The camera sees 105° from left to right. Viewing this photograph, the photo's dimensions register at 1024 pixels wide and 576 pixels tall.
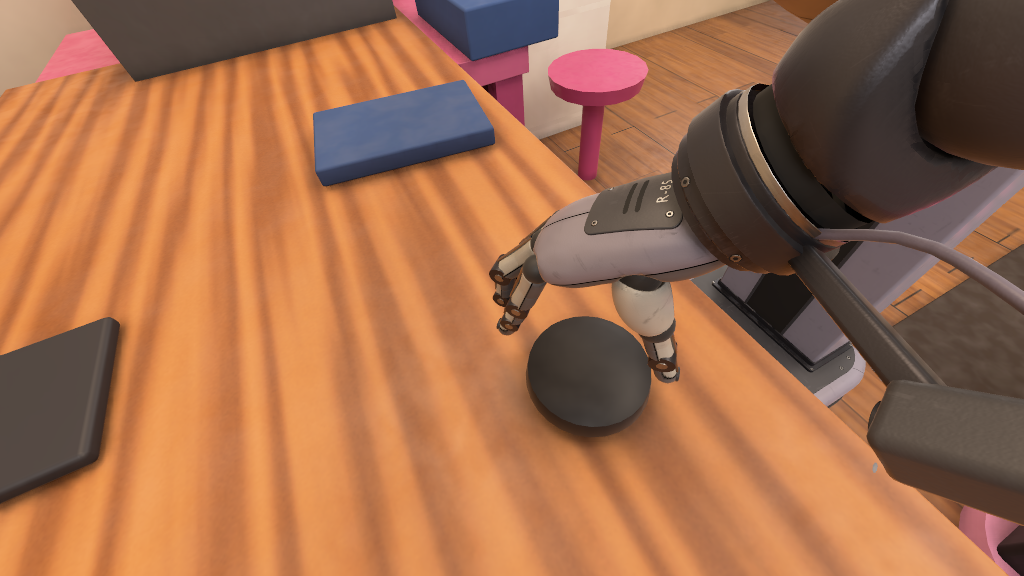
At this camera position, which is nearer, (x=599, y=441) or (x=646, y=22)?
(x=599, y=441)

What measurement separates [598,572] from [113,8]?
1.032m

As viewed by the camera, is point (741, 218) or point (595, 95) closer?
point (741, 218)

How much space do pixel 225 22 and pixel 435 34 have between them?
37.7 cm

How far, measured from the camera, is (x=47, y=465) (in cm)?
27.5

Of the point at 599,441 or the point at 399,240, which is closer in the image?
the point at 599,441

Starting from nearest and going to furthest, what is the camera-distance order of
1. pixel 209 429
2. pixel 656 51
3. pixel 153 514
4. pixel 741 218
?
1. pixel 741 218
2. pixel 153 514
3. pixel 209 429
4. pixel 656 51

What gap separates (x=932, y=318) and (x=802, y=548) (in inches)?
54.78

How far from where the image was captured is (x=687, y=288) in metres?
0.350

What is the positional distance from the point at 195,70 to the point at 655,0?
2572 millimetres

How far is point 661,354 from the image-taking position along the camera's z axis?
0.205 metres

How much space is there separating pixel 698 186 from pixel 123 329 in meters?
0.484

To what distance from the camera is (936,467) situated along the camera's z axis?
75mm

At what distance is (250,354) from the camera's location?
338 millimetres

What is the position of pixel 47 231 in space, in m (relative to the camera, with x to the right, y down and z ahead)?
(-0.543, -0.066, 0.465)

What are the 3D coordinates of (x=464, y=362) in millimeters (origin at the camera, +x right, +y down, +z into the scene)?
(-38, 60, 319)

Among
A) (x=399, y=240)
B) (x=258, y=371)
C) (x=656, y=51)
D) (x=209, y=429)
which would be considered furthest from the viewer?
(x=656, y=51)

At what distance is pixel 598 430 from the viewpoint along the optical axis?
0.846 ft

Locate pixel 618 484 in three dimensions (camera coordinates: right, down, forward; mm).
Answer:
(69, 127, 256)

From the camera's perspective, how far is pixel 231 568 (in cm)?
24.2

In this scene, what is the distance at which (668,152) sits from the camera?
1.759m

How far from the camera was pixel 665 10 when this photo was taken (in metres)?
2.474

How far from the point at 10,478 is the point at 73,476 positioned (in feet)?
0.104
